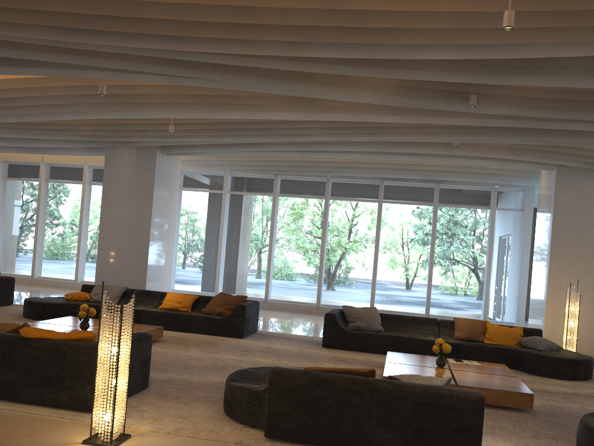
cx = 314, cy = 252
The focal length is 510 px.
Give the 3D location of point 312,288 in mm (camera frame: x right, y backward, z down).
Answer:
(-49, -13467, 946)

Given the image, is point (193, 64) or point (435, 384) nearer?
point (435, 384)

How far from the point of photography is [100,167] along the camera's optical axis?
14.5 metres

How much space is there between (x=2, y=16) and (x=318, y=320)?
8527 millimetres

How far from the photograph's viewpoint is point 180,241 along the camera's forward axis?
14.1 meters

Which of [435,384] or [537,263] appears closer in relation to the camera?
[435,384]

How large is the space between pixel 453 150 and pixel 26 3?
22.2 feet

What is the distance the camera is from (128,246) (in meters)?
11.5

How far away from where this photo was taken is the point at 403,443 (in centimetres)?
388

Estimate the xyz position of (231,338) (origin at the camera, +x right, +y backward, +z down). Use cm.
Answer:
(-138, -853, 143)

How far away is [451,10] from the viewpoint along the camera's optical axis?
14.8 ft

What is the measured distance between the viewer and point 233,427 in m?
4.34

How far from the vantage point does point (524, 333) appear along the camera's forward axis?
335 inches

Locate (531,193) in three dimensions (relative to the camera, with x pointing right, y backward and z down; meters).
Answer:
(5.21, -12.38, -1.42)

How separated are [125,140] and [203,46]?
580 cm

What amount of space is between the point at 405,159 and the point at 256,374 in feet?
21.1

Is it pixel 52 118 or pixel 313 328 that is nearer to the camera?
pixel 52 118

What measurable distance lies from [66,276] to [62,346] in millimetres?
11385

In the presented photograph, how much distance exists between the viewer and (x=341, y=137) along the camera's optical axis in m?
8.73

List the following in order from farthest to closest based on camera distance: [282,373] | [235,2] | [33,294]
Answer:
[33,294] > [235,2] > [282,373]

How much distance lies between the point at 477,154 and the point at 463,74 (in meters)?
3.85

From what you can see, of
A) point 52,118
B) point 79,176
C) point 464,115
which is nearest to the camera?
point 464,115

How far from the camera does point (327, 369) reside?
4152mm
